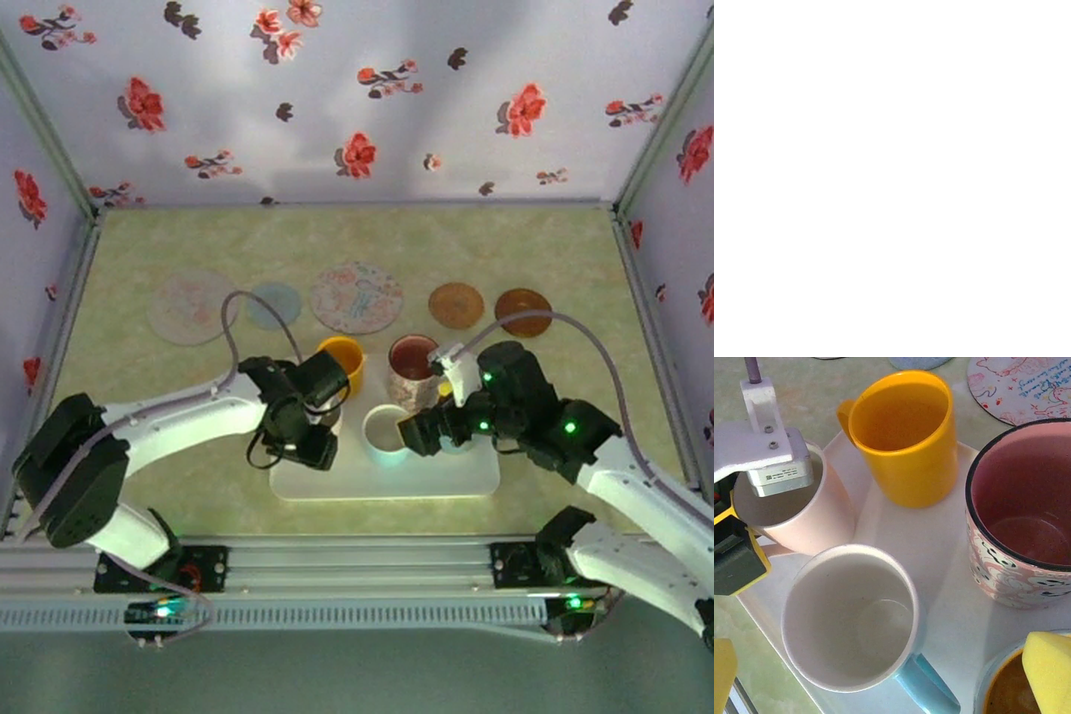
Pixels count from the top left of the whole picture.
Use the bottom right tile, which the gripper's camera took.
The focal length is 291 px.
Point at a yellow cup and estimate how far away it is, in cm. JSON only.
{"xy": [905, 431], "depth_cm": 28.7}
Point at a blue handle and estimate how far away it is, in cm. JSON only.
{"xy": [929, 685], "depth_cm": 14.7}
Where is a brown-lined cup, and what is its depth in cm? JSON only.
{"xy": [1009, 692], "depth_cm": 20.5}
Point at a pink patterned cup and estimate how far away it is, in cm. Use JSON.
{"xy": [1039, 513], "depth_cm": 23.6}
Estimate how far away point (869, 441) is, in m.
0.257
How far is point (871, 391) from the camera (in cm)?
23.8
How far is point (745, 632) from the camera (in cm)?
29.7
